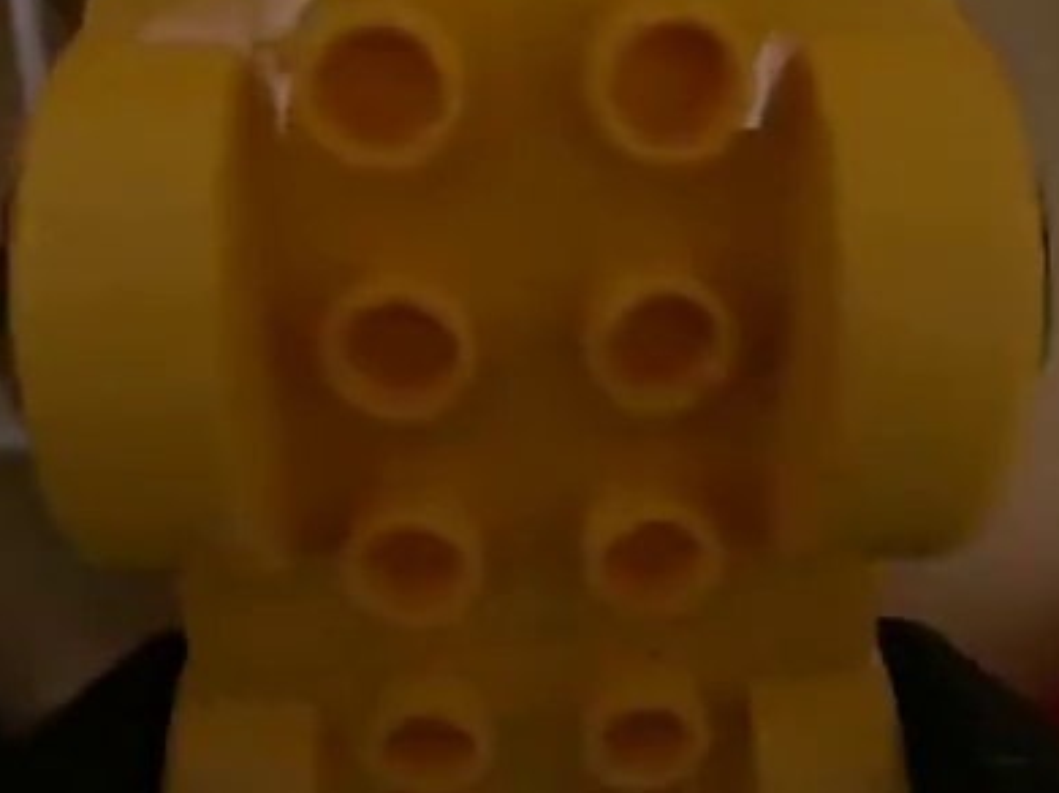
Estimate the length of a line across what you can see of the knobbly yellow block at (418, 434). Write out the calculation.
True size ≈ 5.6 cm
Edge pixels: (31, 434), (1019, 434)
Size in the image = 1019 − 31 = 988 px
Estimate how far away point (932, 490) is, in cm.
6.2
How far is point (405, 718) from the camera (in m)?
0.074
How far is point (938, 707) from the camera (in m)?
0.076
